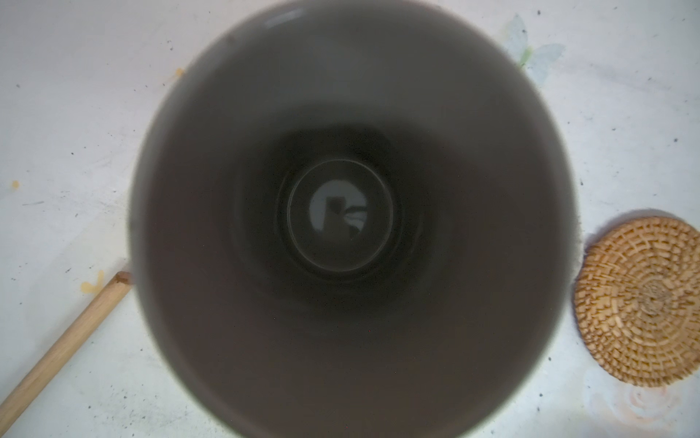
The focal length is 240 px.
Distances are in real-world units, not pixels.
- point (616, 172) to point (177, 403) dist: 33 centimeters
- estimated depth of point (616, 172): 17 centimeters
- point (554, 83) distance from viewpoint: 17 centimeters
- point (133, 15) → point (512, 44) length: 25 centimeters
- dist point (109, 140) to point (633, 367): 37 centimeters
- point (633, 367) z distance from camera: 17 centimeters
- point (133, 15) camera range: 16 centimeters
